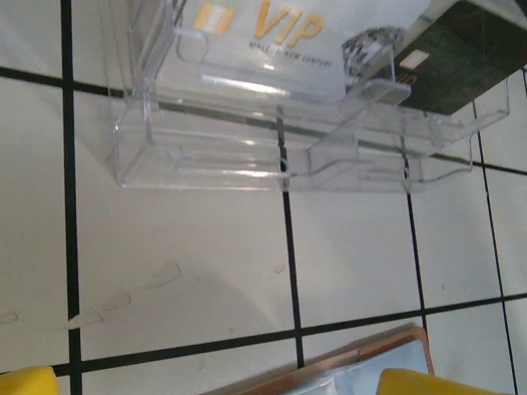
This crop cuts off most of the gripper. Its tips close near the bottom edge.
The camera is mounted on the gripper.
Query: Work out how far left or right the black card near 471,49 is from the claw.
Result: Probably 112 mm to the right.
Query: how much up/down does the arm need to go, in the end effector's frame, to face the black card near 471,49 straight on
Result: Nudge it 72 mm up.
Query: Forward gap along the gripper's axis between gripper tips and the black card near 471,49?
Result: Around 123 mm to go.
